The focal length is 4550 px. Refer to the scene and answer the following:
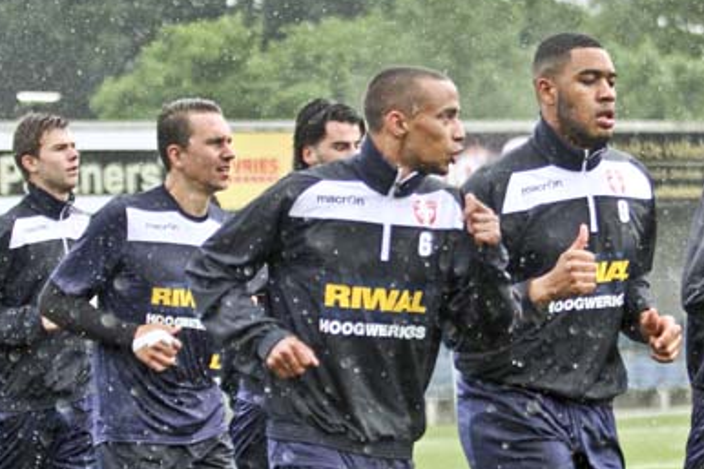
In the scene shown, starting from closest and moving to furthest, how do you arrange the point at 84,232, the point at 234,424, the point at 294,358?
the point at 294,358
the point at 84,232
the point at 234,424

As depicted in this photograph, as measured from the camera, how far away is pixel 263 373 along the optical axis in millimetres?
13492

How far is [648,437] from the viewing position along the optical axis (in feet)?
180

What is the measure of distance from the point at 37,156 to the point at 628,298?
16.1 feet

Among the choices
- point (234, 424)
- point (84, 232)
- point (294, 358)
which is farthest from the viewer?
point (234, 424)

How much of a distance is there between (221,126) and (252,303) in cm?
332

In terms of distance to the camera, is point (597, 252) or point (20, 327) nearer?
point (597, 252)

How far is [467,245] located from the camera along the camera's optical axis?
13.5m

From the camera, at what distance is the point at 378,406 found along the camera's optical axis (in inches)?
524

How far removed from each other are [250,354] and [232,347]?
0.21ft

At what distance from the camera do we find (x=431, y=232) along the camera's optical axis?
531 inches

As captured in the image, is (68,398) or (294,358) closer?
(294,358)

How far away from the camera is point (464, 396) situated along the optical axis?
46.3ft

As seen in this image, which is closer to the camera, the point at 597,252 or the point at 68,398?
the point at 597,252

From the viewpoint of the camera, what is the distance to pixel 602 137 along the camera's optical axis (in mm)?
14132

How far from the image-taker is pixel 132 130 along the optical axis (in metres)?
60.9

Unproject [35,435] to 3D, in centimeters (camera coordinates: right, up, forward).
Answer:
(-132, -83, 1897)

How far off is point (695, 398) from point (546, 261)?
44.4 inches

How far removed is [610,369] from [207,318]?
5.14 ft

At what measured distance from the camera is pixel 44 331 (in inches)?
712

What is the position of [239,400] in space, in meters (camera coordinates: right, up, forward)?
(-0.48, -0.71, 19.53)

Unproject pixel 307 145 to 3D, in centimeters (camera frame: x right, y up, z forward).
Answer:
(-18, 36, 1860)

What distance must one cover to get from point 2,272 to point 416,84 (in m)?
5.36
